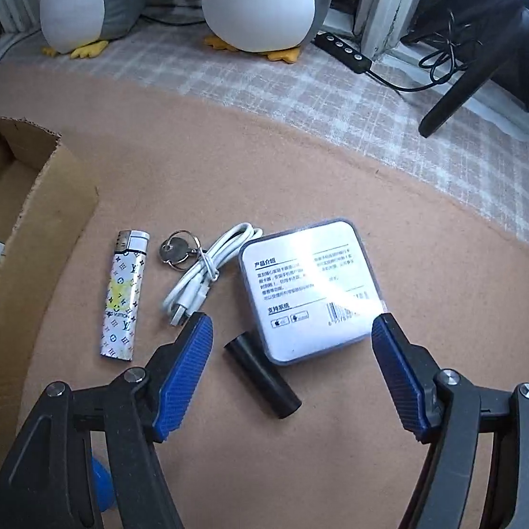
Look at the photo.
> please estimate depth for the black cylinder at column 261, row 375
Maybe 0.141 metres.
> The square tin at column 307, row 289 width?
roughly 0.068 metres
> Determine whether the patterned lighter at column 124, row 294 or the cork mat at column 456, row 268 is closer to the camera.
The patterned lighter, it seems.
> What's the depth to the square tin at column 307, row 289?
0.150 metres from the camera.
